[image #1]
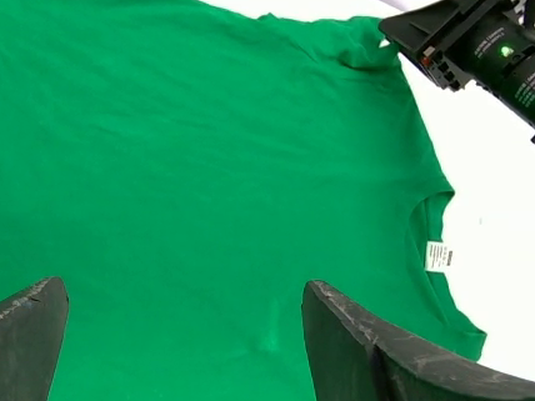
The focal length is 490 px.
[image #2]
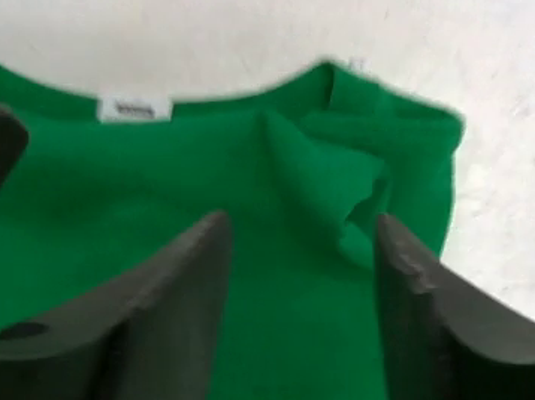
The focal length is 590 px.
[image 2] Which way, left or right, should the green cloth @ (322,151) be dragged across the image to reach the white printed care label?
Left
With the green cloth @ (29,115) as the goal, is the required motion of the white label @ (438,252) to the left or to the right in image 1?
Left
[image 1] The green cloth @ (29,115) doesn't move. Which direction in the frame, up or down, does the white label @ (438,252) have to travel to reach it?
Up
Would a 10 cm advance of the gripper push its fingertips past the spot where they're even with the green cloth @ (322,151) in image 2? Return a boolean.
True
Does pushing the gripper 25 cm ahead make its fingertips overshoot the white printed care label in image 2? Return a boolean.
True
